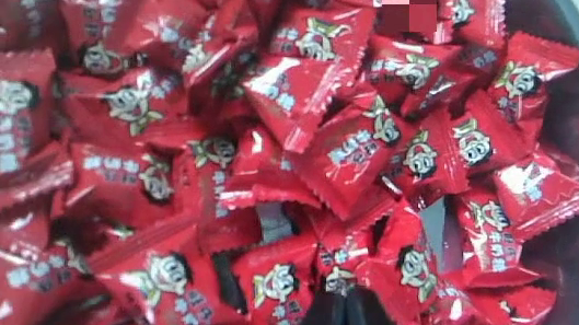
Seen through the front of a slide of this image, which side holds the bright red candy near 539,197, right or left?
right
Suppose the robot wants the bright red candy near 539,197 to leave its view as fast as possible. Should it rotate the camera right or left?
left
